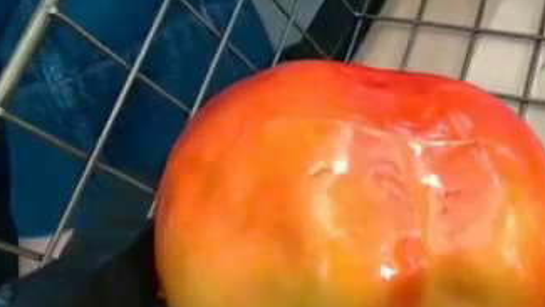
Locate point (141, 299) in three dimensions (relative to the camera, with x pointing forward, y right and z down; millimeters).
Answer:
(100, -24, 27)

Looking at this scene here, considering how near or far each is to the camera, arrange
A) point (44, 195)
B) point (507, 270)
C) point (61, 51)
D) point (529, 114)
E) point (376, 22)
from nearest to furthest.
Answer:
point (507, 270)
point (529, 114)
point (376, 22)
point (61, 51)
point (44, 195)

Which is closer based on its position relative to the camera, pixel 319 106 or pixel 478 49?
pixel 319 106

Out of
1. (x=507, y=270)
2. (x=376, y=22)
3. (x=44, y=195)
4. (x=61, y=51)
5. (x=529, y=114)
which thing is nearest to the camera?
(x=507, y=270)

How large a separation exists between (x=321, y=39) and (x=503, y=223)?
0.181 meters

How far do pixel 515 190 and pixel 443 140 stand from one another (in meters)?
0.013

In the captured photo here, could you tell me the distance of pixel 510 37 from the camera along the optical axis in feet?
0.723

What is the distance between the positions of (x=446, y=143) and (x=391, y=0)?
0.596ft

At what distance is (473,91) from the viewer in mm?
92

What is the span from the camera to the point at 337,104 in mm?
85

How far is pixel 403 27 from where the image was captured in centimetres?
24.0

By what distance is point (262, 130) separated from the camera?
3.29 inches

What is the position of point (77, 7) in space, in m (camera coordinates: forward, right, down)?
(0.358, -0.126, -0.095)

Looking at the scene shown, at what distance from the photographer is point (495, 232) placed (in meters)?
0.077

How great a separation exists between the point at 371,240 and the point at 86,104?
1.099ft

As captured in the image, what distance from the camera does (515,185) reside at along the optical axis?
81 mm

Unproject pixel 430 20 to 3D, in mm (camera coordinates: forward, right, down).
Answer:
(237, 70, -59)

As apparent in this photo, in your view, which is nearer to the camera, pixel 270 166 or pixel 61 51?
pixel 270 166

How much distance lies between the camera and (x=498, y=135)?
0.280 ft

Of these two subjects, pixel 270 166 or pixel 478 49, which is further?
pixel 478 49

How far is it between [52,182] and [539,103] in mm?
342

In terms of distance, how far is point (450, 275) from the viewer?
76mm
